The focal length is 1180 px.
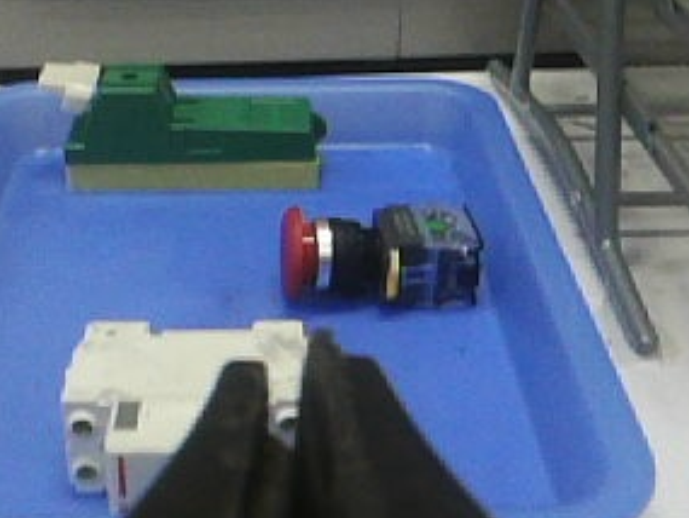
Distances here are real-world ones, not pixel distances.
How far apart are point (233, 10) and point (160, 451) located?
37.9cm

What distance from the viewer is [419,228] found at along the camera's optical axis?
0.46 metres

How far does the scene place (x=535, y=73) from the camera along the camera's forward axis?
2.235 feet

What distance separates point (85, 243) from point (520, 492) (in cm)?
22.6

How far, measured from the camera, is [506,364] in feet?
1.43

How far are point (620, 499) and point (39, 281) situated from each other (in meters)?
0.25

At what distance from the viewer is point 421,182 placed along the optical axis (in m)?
0.56

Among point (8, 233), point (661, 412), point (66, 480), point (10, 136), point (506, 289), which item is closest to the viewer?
point (66, 480)

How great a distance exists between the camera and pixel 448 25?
68.0cm

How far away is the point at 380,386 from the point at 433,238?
0.35 m

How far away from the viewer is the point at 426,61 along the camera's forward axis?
0.69 metres

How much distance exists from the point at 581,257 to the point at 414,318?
8.9cm

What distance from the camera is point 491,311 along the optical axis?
0.47 meters

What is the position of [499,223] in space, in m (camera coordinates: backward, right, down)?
(-0.490, 0.064, -0.015)

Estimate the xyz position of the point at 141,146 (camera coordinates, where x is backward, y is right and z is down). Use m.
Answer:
(-0.539, -0.093, -0.052)

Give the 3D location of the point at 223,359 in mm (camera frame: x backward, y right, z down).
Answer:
(-377, -38, 32)

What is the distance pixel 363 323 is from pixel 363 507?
370 mm

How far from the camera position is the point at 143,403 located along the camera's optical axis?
35.7cm

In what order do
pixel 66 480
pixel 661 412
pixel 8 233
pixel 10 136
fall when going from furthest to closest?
1. pixel 10 136
2. pixel 8 233
3. pixel 661 412
4. pixel 66 480

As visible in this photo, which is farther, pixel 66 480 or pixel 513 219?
pixel 513 219

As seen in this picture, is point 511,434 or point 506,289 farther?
point 506,289

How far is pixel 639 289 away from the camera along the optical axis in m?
0.49

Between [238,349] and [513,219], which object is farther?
[513,219]
